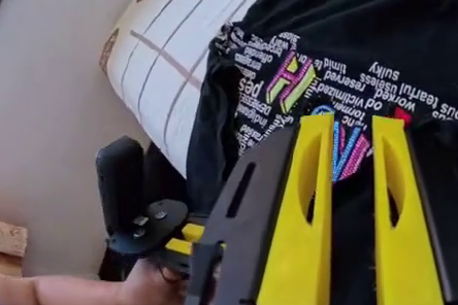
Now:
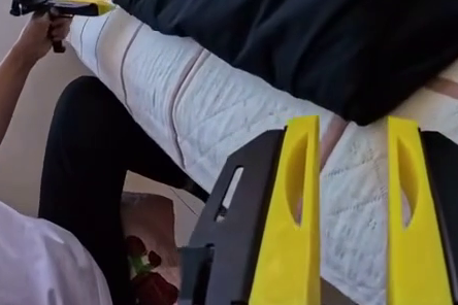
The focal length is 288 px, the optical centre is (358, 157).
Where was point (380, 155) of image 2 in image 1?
out of view
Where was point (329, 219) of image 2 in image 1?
out of view
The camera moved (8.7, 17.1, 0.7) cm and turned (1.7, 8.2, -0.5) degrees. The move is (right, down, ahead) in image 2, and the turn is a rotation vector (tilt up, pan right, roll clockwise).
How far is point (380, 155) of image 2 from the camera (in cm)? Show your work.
In image 1: out of view, so can't triangulate
Estimated depth ≈ 17.2 cm
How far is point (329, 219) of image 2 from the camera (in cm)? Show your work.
In image 1: out of view, so can't triangulate
Estimated depth ≈ 17.9 cm
